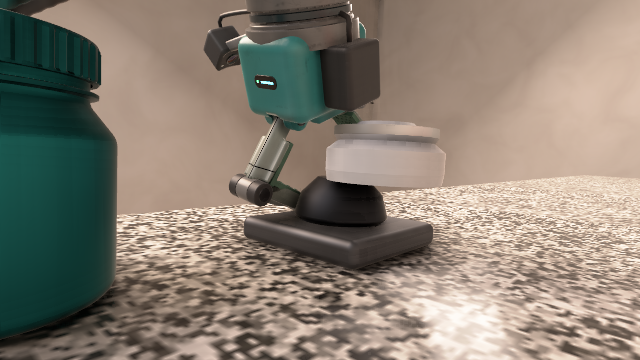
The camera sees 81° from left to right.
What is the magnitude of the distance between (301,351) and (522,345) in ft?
0.228

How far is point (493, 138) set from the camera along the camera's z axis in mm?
3370

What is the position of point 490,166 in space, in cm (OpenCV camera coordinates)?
(155.3, -12.3, 339.2)

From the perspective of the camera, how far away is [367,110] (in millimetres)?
4151

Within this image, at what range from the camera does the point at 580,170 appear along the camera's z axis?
2943mm

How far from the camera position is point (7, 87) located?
0.342ft

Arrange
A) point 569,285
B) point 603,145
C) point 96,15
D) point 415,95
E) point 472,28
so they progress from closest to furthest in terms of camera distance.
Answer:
point 569,285 → point 96,15 → point 603,145 → point 472,28 → point 415,95

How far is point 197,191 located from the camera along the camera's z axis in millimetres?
2674

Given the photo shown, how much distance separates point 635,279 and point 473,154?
11.642 ft

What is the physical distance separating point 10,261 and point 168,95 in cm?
259.3

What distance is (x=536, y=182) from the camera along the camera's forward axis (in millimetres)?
1129

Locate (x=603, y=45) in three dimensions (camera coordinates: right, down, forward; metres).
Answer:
(2.155, -1.022, 2.830)

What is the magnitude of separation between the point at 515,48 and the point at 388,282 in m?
3.686

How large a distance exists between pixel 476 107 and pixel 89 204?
3739 mm

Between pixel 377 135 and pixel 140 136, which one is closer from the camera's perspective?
pixel 377 135

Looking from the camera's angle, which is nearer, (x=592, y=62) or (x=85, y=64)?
(x=85, y=64)

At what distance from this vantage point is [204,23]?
8.542 feet

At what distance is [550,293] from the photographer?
0.542 feet

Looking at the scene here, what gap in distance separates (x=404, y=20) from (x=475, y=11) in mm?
742

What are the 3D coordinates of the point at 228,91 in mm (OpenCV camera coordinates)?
(-687, -664, 2795)

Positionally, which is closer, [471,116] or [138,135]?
[138,135]

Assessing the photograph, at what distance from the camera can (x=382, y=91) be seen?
413.3 cm

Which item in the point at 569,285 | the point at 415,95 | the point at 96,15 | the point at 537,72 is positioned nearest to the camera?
the point at 569,285
